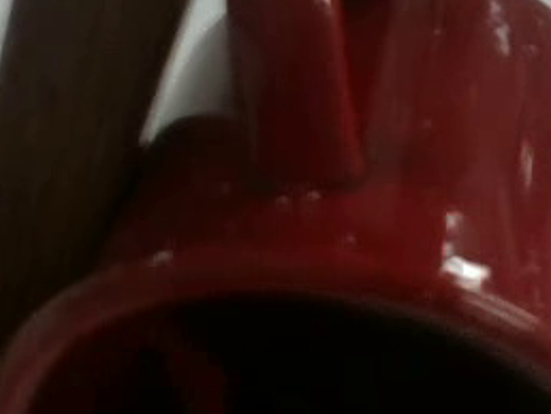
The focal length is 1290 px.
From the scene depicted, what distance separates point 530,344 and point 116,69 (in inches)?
2.50

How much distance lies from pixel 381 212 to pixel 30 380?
0.175ft

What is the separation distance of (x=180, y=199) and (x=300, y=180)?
0.67 inches

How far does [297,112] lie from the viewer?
161mm

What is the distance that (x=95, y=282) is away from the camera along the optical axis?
16.4 cm

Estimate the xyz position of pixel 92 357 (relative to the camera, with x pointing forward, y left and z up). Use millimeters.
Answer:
(198, 28, -23)

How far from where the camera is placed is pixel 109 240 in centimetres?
18.5

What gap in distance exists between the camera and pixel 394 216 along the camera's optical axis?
0.535ft

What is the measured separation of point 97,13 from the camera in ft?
0.53

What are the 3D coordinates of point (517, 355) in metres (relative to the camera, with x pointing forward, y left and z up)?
(0.159, -0.029, -0.018)

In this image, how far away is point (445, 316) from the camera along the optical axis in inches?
6.16

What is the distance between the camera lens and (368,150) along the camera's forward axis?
17.1 centimetres

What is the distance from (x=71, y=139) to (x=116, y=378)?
46 mm

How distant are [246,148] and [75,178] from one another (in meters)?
0.03

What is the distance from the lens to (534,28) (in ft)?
0.67

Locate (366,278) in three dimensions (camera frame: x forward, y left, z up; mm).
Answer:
(156, -11, -9)

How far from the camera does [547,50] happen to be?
203 mm
